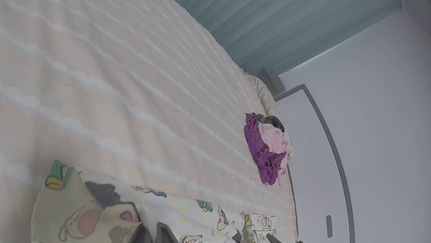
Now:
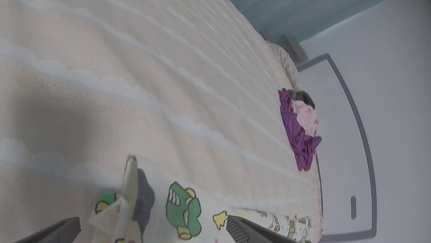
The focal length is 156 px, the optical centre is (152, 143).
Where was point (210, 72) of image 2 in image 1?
[169, 87]
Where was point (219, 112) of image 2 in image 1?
[170, 114]
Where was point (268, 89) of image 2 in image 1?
[231, 109]
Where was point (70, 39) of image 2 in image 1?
[73, 53]
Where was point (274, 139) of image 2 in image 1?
[230, 148]
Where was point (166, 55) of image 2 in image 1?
[134, 71]
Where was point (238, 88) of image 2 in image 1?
[195, 102]
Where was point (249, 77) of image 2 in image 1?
[211, 96]
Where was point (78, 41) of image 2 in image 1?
[78, 55]
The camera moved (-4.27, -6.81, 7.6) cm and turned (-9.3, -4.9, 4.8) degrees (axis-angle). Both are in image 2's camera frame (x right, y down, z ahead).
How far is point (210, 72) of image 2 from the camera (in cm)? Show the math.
Match in image 1: (169, 87)
Lens distortion: too large to triangulate
Estimated depth ≈ 23.9 cm
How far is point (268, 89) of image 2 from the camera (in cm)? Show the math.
Match in image 1: (231, 109)
Lens distortion: too large to triangulate
Estimated depth ≈ 43.1 cm
